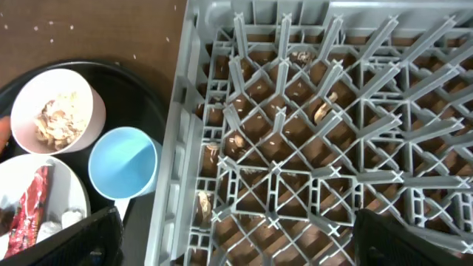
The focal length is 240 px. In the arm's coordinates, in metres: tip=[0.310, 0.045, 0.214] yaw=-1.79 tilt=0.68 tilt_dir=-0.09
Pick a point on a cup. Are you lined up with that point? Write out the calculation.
Cup: pixel (122, 162)
Where the gripper would land, going straight down: (253, 201)
Error right in the image ≈ -0.165 m
Error up in the image ≈ 0.046 m
Image right, in the arm's axes = (cos(yaw), sin(yaw)) = (cos(-1.79), sin(-1.79)) = (-0.217, -0.976)
Image up, in the arm's axes = (-sin(yaw), cos(yaw)) = (0.976, -0.217)
Move = error right × image right + error up × image up = -0.165 × (-0.217, -0.976) + 0.046 × (0.976, -0.217) = (0.081, 0.151) m
Goal = tip + move = (0.310, 0.045) + (0.081, 0.151) = (0.391, 0.196) m
Length of the move = √(0.081² + 0.151²) = 0.171 m
Lined up (within 0.02 m)? 0.171 ≥ 0.02, so no
